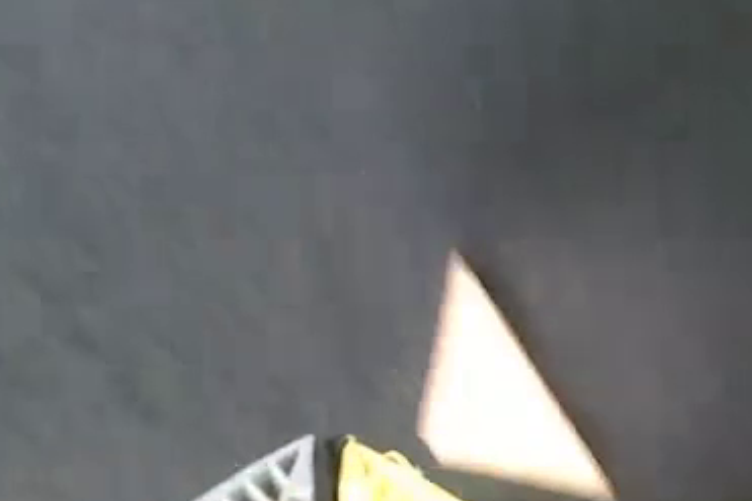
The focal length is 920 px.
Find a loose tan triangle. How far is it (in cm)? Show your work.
Pixel: (503, 404)
Opposite edges: (426, 445), (537, 373)
Span in pixels = √((537 − 426)² + (445 − 373)²) = 132 px
True span ≈ 2.5 cm
Depth = focal length × true span / span in pixels = 920 × 2.5 / 132 = 17.4 cm
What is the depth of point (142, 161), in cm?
16.1
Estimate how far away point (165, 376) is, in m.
0.171
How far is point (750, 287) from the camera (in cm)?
16.2
